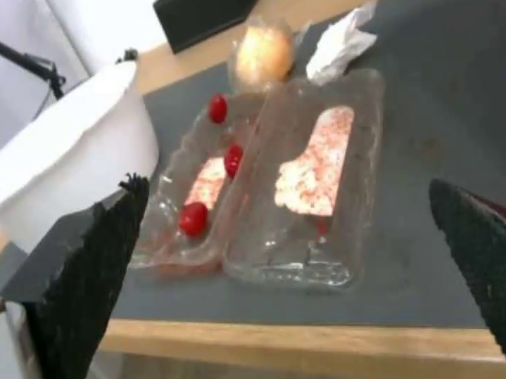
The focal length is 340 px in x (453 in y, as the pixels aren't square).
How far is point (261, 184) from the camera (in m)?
0.313
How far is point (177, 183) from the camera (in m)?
0.351
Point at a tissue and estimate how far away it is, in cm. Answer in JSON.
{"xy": [341, 43], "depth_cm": 38.0}
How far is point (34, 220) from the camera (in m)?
0.359
